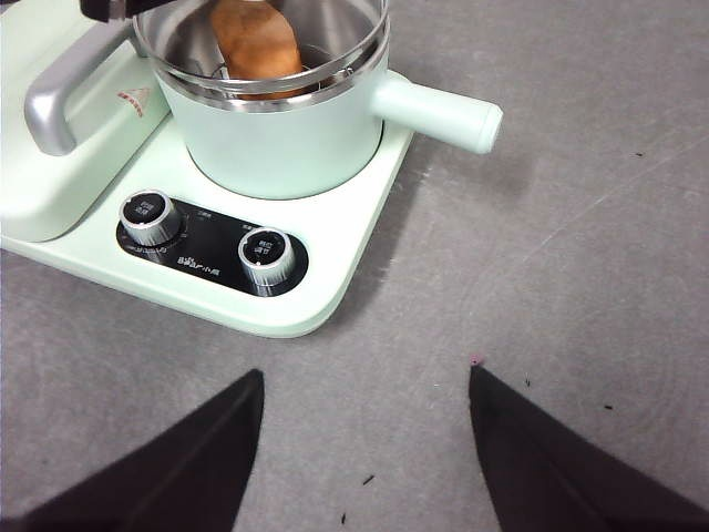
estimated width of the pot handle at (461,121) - 29mm
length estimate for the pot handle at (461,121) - 82mm
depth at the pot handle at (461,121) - 311mm
